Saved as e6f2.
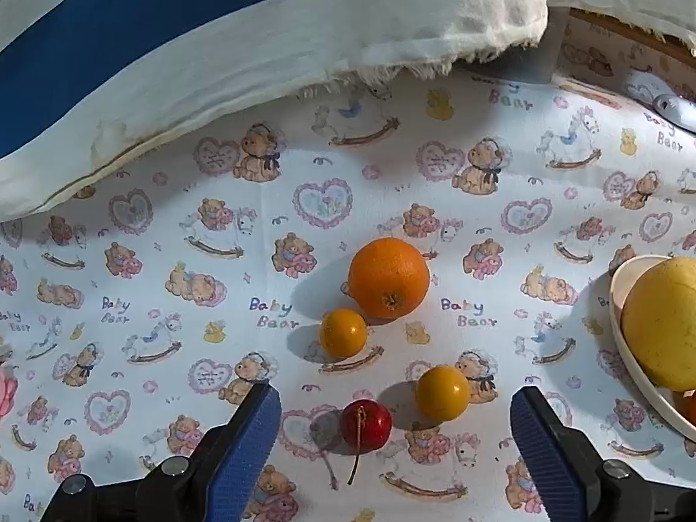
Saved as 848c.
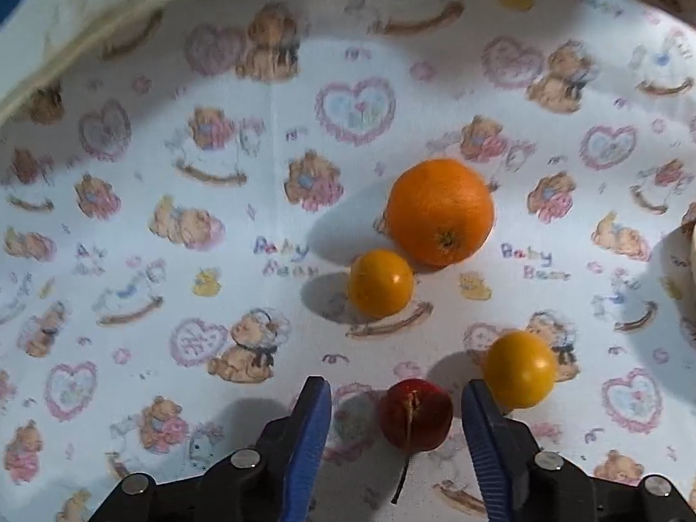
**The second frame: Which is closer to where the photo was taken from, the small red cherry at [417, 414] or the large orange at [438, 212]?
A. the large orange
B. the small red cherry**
B.

